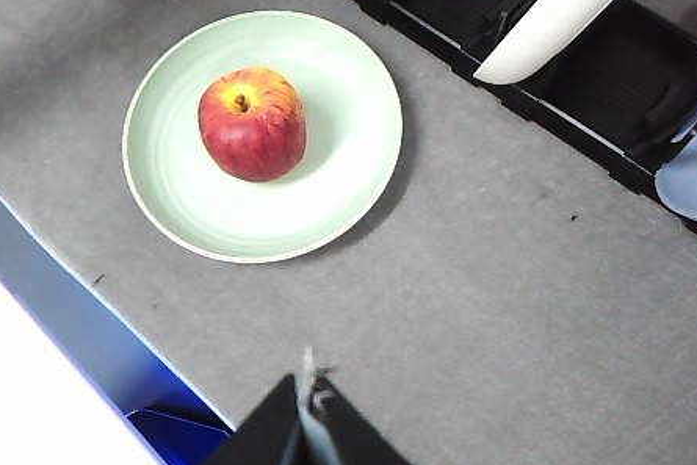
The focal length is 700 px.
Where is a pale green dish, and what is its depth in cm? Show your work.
Pixel: (223, 218)
Opposite edges: (124, 136), (400, 136)
Size in the image = 400 − 124 = 276 px
Physical size ≈ 19.7 cm
Depth = focal length × physical size / size in the image = 700 × 19.7 / 276 = 50.0 cm
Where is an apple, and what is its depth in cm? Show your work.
Pixel: (251, 116)
Opposite edges: (251, 68), (251, 180)
Size in the image = 180 − 68 = 112 px
Physical size ≈ 7.4 cm
Depth = focal length × physical size / size in the image = 700 × 7.4 / 112 = 46.2 cm
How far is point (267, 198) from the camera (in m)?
0.500
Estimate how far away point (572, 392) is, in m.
0.439
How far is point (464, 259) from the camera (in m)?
0.477
